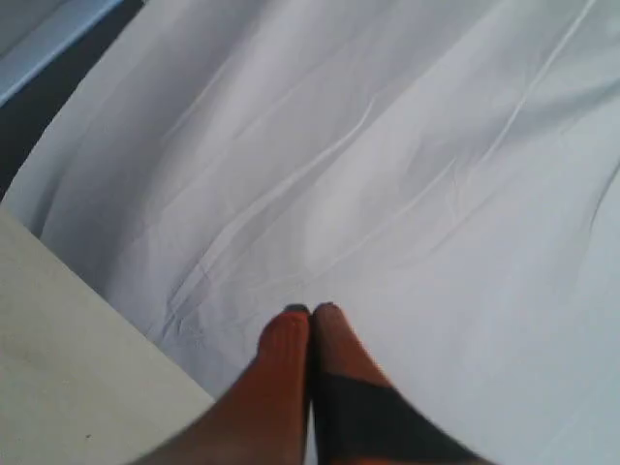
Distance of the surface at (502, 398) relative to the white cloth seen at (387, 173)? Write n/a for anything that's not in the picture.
46.6 centimetres.
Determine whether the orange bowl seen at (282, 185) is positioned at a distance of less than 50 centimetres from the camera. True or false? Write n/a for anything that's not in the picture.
n/a
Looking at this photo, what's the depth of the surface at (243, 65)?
74.0 centimetres.
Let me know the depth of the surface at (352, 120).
76.9 centimetres.
